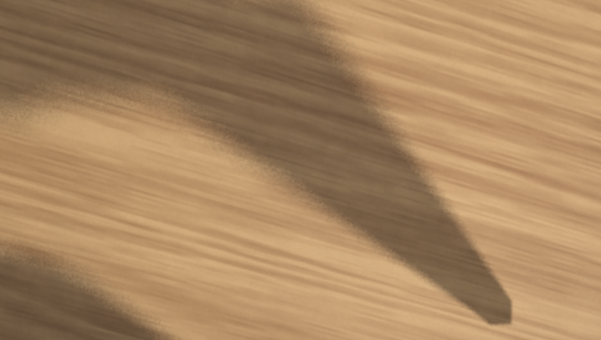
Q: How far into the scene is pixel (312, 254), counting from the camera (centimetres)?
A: 9.9
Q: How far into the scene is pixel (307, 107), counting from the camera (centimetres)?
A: 9.6
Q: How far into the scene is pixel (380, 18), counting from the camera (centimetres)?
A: 9.4
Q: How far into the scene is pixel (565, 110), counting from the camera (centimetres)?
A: 9.6
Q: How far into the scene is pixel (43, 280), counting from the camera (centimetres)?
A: 9.9
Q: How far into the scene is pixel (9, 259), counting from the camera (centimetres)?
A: 9.9
